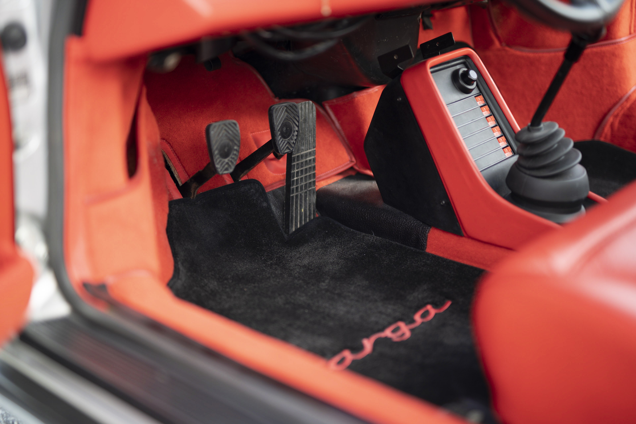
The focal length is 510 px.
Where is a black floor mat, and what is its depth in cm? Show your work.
Pixel: (327, 289)
Edges: (170, 223), (475, 353)
Size in the image = √((475 - 170)² + (353 - 223)²) = 332 px
True size ≈ 53.9 cm
Distance = focal length · true size / size in the image = 510 · 53.9 / 332 = 82.8 cm
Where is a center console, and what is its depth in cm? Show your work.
Pixel: (450, 151)
Edges: (408, 69), (504, 247)
Size in the image = √((504 - 408)² + (247 - 69)²) = 202 px
True size ≈ 34.2 cm
Distance = focal length · true size / size in the image = 510 · 34.2 / 202 = 86.3 cm
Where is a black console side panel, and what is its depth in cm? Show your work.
Pixel: (406, 163)
Edges: (380, 97), (439, 228)
Size in the image = √((439 - 380)² + (228 - 97)²) = 144 px
True size ≈ 25.3 cm
Distance = focal length · true size / size in the image = 510 · 25.3 / 144 = 89.6 cm
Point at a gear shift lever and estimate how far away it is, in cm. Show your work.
Pixel: (551, 156)
Edges: (542, 215), (572, 34)
Size in the image = √((572 - 542)² + (215 - 34)²) = 183 px
True size ≈ 26.5 cm
Distance = focal length · true size / size in the image = 510 · 26.5 / 183 = 73.9 cm
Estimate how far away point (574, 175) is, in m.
0.728
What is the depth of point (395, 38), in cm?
101.7
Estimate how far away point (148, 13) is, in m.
0.524
